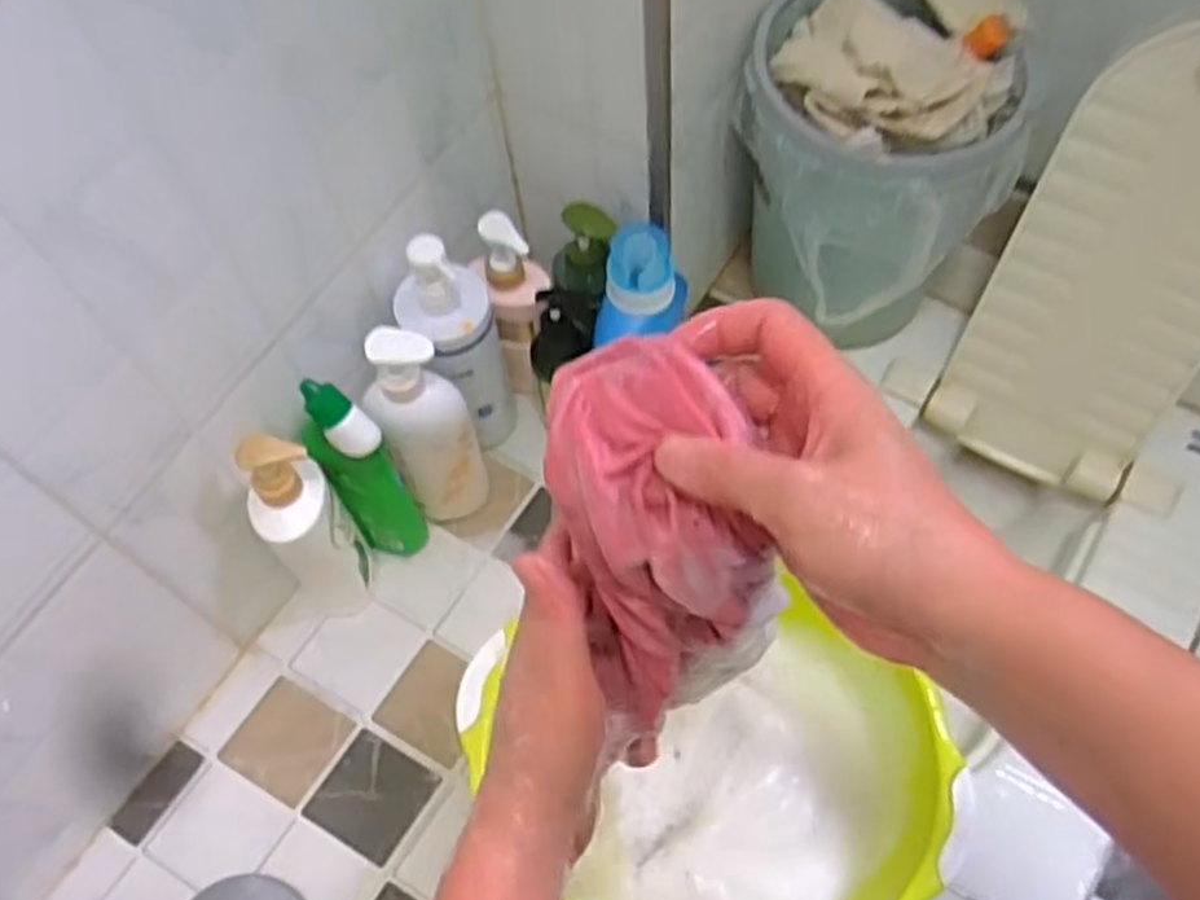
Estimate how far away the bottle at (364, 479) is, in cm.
84.3
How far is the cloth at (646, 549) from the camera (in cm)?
39.1
